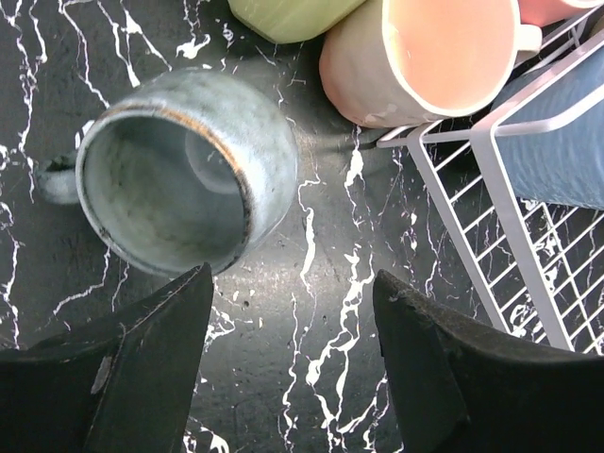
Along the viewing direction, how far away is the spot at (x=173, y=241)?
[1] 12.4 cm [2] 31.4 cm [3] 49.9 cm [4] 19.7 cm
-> [4]
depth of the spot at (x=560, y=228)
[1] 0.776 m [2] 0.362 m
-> [2]
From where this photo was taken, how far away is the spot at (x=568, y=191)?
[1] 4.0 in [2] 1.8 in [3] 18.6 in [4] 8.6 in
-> [4]
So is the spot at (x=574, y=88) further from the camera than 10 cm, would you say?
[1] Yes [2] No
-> [1]
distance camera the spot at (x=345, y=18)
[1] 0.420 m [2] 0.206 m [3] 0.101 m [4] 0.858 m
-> [2]
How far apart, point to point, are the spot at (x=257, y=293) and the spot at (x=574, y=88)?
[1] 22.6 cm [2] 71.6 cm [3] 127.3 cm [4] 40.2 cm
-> [1]
